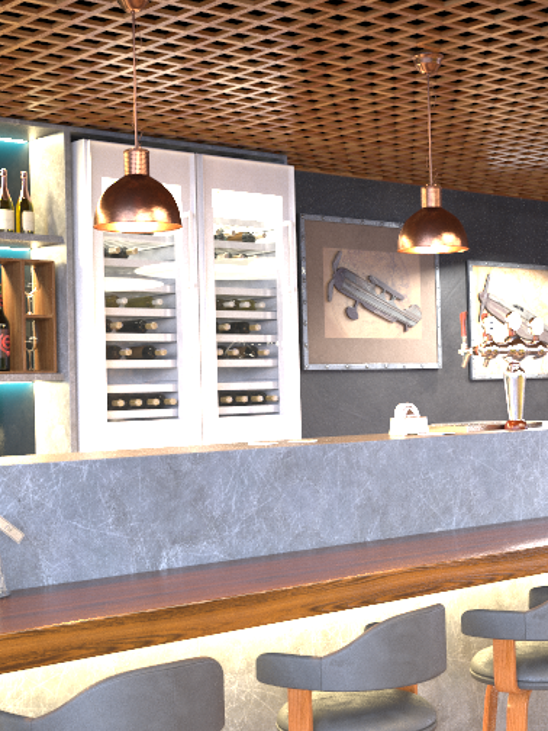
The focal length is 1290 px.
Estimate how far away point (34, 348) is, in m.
5.36
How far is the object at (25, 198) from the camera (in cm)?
544.6
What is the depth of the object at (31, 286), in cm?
541.7
